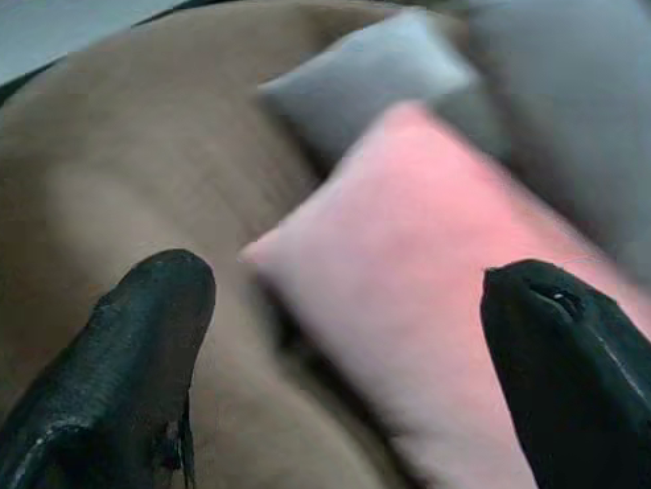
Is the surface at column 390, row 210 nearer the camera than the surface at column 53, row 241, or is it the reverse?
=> surface at column 53, row 241
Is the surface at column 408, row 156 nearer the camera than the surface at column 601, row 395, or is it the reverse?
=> surface at column 601, row 395
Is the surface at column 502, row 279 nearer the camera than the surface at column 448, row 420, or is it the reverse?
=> surface at column 502, row 279
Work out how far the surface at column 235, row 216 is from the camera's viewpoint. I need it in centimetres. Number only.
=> 62.2
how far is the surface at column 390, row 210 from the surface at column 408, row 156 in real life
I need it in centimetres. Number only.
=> 6.6
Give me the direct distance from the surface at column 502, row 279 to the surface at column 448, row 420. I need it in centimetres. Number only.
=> 40.4
